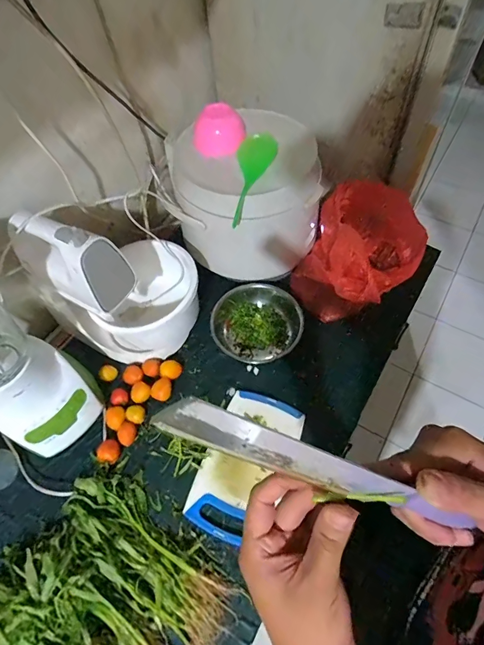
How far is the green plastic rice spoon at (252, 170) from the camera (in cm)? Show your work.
Edge pixels: (277, 141), (232, 225)
True size parallel to the image plane ~ 16.7 cm
Size in the image = sqrt((277 - 232)**2 + (225 - 141)**2) = 95 px
Focal length ~ 380 px
Distance = focal length * true size / size in the image = 380 * 16.7 / 95 = 66.8 cm
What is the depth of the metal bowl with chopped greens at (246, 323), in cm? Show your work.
Edge pixels: (210, 323), (304, 323)
True size parallel to the image plane ~ 19.0 cm
Size in the image = 304 - 210 = 94 px
Distance = focal length * true size / size in the image = 380 * 19.0 / 94 = 76.8 cm
